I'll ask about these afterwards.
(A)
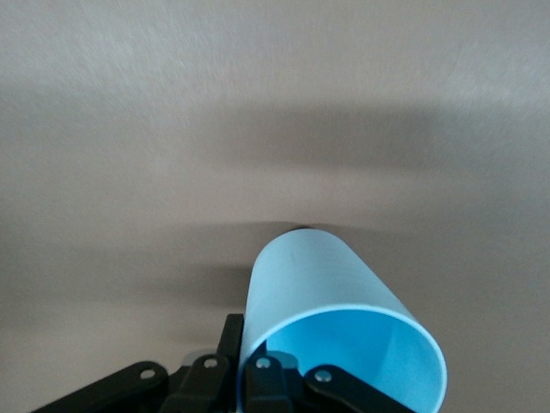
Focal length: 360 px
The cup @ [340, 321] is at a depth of 8.0 inches.
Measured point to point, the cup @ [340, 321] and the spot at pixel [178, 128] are 5.4 inches apart.
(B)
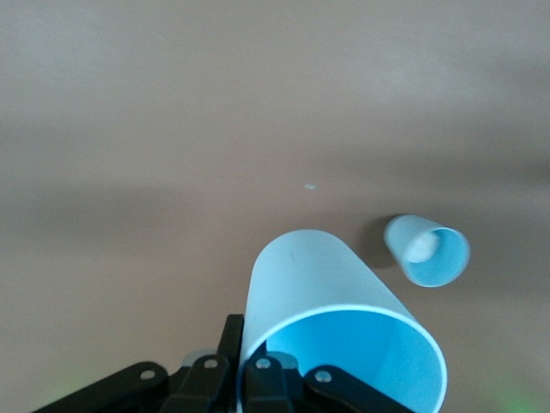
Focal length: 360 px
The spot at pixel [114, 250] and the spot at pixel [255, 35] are 12.4 inches apart.
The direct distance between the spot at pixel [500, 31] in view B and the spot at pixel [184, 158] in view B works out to 16.0 inches.
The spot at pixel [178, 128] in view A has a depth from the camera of 7.2 inches.
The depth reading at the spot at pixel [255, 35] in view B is 16.0 inches.
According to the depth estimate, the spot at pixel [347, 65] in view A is 6.9 inches from the camera.
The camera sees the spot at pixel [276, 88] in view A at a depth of 7.1 inches.
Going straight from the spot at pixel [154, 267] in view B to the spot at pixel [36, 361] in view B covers 9.0 inches.
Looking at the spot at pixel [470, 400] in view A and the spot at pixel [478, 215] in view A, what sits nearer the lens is the spot at pixel [478, 215] in view A.
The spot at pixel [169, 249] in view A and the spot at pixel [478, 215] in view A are 6.8 inches apart.
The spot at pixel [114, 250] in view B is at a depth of 18.2 inches.
